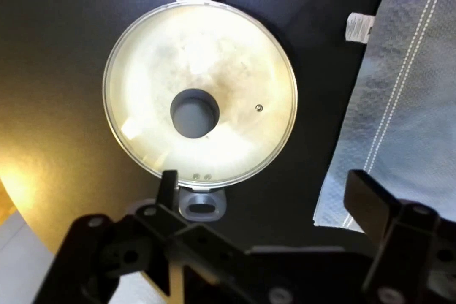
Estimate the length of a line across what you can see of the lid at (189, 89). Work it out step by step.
Physical span: about 26.4 cm
Edge pixels: (109, 57), (291, 130)
Apparent span = sqrt((291 - 109)^2 + (130 - 57)^2) = 196 px
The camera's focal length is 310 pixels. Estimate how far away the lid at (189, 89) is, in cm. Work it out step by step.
Depth = focal length * physical span / apparent span = 310 * 26.4 / 196 = 41.8 cm
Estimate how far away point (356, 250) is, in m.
0.592
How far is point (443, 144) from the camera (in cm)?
47.3
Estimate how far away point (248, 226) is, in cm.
59.9
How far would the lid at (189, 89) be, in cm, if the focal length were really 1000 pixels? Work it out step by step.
Depth = focal length * physical span / apparent span = 1000 * 26.4 / 196 = 134.7 cm
